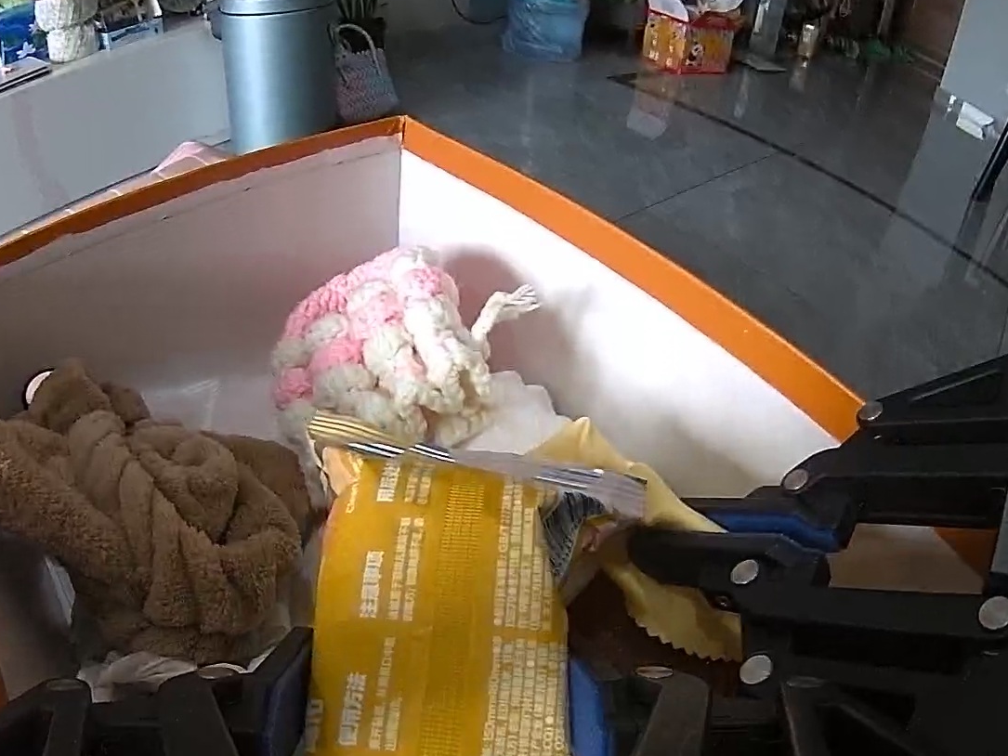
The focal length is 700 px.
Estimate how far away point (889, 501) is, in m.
0.134
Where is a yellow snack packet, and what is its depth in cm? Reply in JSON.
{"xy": [436, 650], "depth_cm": 11.8}
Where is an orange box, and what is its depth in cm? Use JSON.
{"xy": [714, 306], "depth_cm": 19.0}
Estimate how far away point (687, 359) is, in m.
0.210
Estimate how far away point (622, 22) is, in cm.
207.6
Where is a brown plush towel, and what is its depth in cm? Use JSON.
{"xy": [138, 500], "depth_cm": 15.8}
